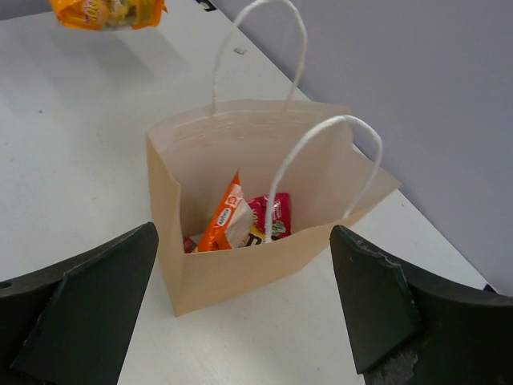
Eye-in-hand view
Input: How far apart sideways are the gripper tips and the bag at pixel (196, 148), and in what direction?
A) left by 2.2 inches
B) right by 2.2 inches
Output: A
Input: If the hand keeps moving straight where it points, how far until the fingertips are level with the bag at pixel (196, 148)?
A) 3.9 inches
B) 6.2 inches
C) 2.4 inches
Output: B
